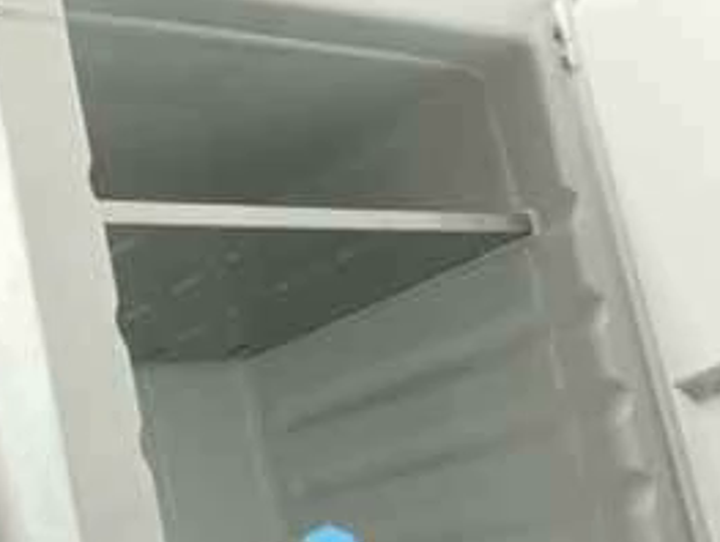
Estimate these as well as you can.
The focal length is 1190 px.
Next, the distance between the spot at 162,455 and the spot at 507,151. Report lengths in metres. Roughly 0.246 meters.
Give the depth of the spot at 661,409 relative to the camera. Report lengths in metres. Its depth is about 0.588 meters.
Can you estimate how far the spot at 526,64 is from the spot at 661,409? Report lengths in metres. It comes to 0.175 meters.
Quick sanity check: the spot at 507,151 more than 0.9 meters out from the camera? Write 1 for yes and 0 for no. 0
